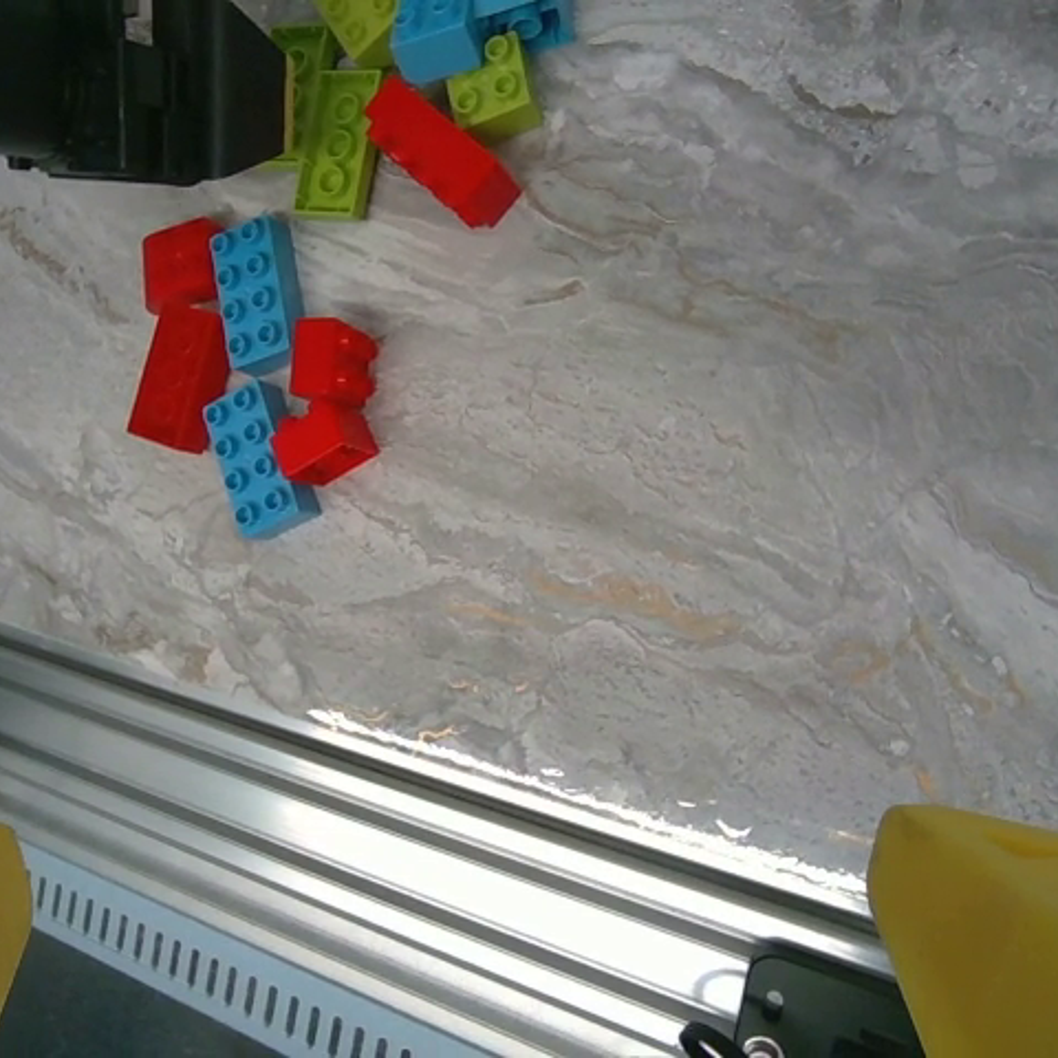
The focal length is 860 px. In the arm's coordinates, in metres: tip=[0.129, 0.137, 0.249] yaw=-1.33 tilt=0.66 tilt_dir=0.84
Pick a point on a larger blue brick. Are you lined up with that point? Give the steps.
Larger blue brick: at (256, 276)
Where the gripper would land if lowered vertically: (713, 678)
Gap right in the picture ≈ -0.179 m
Gap up in the picture ≈ 0.174 m
Picture right, in the arm's axes = (cos(yaw), sin(yaw)) = (cos(-1.33), sin(-1.33)) = (0.238, -0.971)
Picture up, in the arm's axes = (-sin(yaw), cos(yaw)) = (0.971, 0.238)
Move = gap right × picture right + gap up × picture up = -0.179 × (0.238, -0.971) + 0.174 × (0.971, 0.238) = (0.126, 0.215) m
Target = tip + move = (0.129, 0.137) + (0.126, 0.215) = (0.255, 0.352) m
Length of the move = √(0.126² + 0.215²) = 0.249 m
Lined up (within 0.02 m)? 0.249 ≥ 0.02, so no
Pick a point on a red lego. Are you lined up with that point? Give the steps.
Red lego: at (408, 131)
Where the gripper would land if lowered vertically: (713, 678)
Gap right in the picture ≈ -0.100 m
Gap up in the picture ≈ 0.215 m
Picture right, in the arm's axes = (cos(yaw), sin(yaw)) = (cos(-1.33), sin(-1.33)) = (0.238, -0.971)
Picture up, in the arm's axes = (-sin(yaw), cos(yaw)) = (0.971, 0.238)
Move = gap right × picture right + gap up × picture up = -0.100 × (0.238, -0.971) + 0.215 × (0.971, 0.238) = (0.185, 0.148) m
Target = tip + move = (0.129, 0.137) + (0.185, 0.148) = (0.314, 0.285) m
Length of the move = √(0.185² + 0.148²) = 0.237 m
Lined up (within 0.02 m)? 0.237 ≥ 0.02, so no
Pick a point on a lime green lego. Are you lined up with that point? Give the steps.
Lime green lego: at (492, 98)
Where the gripper would land if lowered vertically: (713, 678)
Gap right in the picture ≈ -0.069 m
Gap up in the picture ≈ 0.227 m
Picture right, in the arm's axes = (cos(yaw), sin(yaw)) = (cos(-1.33), sin(-1.33)) = (0.238, -0.971)
Picture up, in the arm's axes = (-sin(yaw), cos(yaw)) = (0.971, 0.238)
Move = gap right × picture right + gap up × picture up = -0.069 × (0.238, -0.971) + 0.227 × (0.971, 0.238) = (0.204, 0.121) m
Target = tip + move = (0.129, 0.137) + (0.204, 0.121) = (0.333, 0.258) m
Length of the move = √(0.204² + 0.121²) = 0.237 m
Lined up (within 0.02 m)? 0.237 ≥ 0.02, so no
